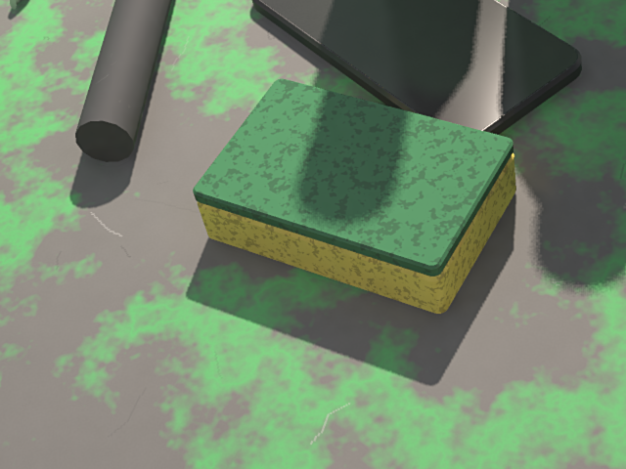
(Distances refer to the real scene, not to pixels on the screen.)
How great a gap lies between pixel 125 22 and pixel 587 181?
0.215 metres

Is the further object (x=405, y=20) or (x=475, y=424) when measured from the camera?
(x=405, y=20)

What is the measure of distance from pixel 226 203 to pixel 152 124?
93 millimetres

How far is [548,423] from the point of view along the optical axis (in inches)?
17.46

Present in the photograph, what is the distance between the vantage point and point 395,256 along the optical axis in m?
0.465

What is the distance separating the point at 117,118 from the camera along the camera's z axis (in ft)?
1.789

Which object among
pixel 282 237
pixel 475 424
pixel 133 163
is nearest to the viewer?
pixel 475 424

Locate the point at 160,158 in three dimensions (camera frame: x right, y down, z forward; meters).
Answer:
(-0.064, -0.032, 0.559)

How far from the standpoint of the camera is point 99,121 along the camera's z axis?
54.3 centimetres

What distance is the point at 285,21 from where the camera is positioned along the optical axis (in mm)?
593

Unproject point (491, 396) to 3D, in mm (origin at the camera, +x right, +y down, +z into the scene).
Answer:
(61, 56, 454)

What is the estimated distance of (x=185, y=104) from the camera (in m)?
0.579

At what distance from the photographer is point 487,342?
1.539 feet

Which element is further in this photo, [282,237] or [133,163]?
[133,163]

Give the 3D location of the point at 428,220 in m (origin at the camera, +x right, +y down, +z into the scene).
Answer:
(0.042, -0.005, 0.473)

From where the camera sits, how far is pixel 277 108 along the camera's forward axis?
1.721ft

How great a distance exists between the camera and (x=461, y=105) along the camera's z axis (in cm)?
53.8

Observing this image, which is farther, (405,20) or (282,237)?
(405,20)

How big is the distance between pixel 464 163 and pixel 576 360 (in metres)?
0.084

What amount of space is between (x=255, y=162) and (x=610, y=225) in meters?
0.136

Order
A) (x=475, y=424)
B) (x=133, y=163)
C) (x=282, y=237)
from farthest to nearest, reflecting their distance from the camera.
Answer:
1. (x=133, y=163)
2. (x=282, y=237)
3. (x=475, y=424)

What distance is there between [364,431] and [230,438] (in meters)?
0.047

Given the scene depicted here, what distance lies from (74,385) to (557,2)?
0.882 feet
